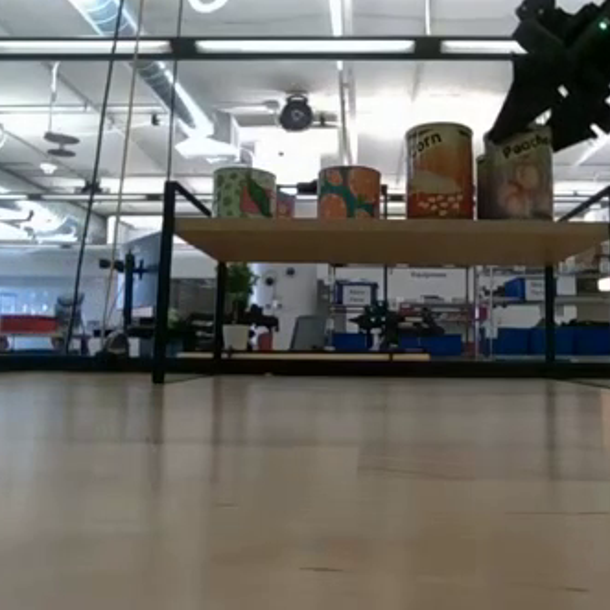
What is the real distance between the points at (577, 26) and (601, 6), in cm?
2.7
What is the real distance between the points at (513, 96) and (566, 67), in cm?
6.2
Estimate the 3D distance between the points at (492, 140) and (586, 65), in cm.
10.3
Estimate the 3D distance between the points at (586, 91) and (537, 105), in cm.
8.8
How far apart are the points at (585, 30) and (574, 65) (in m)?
0.070
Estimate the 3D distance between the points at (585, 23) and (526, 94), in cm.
8.7
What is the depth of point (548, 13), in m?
0.555
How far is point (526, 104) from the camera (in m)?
0.537
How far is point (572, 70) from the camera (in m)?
0.502
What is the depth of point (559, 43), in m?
0.485
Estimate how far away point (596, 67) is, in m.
0.539
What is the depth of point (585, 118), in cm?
61.0
